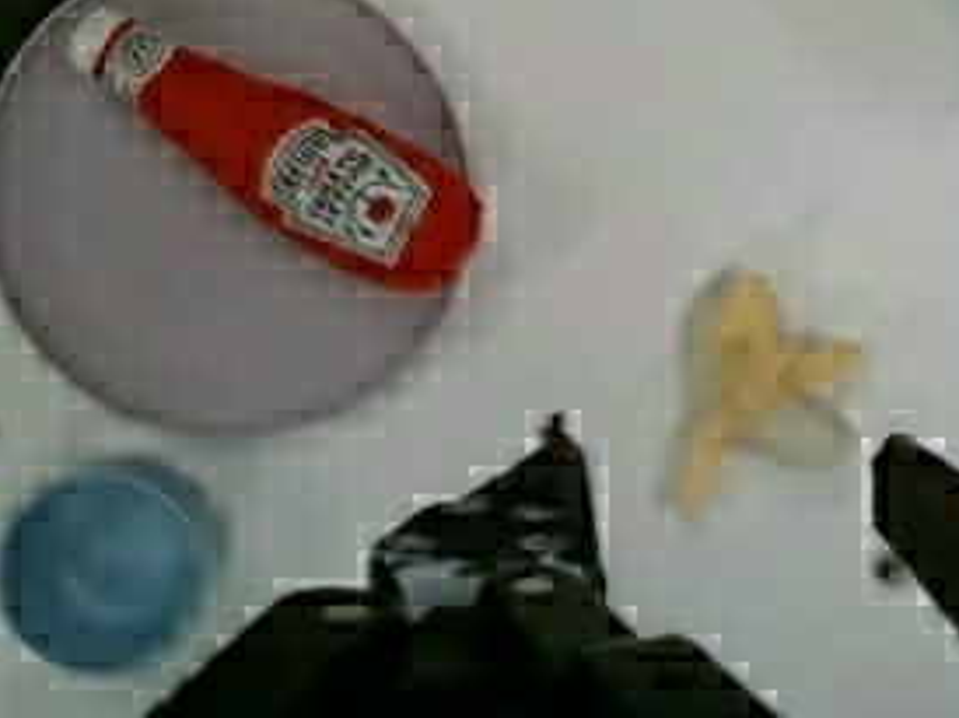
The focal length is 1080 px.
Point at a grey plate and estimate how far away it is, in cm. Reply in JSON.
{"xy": [99, 313], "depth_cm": 55.0}
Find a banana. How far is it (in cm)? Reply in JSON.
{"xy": [747, 380], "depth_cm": 56.8}
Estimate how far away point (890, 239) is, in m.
0.572
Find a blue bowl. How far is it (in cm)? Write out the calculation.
Pixel: (99, 562)
Edges: (110, 464), (110, 670)
Size in pixels = 670 − 464 = 206 px
Physical size ≈ 10.1 cm
Distance = focal length × physical size / size in pixels = 1080 × 10.1 / 206 = 53.0 cm
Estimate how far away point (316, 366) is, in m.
0.557
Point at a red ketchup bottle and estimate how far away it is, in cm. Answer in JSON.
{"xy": [295, 176], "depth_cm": 50.7}
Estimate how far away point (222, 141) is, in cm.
51.3
